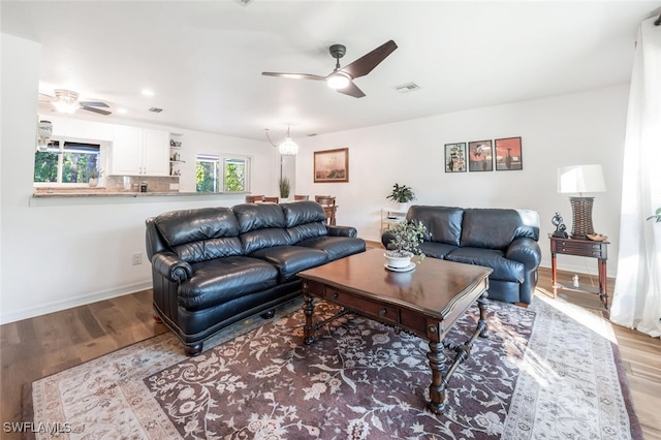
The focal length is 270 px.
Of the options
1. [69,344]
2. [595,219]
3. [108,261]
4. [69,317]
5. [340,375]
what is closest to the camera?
[340,375]

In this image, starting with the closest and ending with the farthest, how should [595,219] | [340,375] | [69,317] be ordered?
[340,375] < [69,317] < [595,219]

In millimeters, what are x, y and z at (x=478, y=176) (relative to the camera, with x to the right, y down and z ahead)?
(2510, -743, 4621)

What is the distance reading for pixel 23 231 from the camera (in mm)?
2488

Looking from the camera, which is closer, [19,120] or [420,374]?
[420,374]

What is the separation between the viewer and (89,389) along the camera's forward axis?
161 cm

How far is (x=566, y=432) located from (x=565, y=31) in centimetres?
301

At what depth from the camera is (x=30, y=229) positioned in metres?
2.53

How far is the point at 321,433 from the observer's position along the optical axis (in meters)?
1.31

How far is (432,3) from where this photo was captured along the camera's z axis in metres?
2.03

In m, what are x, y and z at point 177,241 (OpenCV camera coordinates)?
(-1.41, 0.19, 2.51)

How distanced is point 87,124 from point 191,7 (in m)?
4.21

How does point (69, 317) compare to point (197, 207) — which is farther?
point (197, 207)

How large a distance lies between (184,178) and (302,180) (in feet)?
9.28

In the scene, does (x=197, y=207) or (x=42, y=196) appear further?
(x=197, y=207)

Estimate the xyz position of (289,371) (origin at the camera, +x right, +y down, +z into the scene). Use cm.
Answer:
(-26, 97, 175)

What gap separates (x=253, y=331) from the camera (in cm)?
227

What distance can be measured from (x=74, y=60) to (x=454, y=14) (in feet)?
12.4

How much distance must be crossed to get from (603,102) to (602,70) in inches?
28.5

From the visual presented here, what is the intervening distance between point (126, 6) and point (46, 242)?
2250 millimetres

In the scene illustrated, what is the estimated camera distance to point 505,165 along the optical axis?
4.36m

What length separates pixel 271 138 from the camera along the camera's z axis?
7.23m

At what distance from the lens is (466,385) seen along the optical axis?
5.32 feet
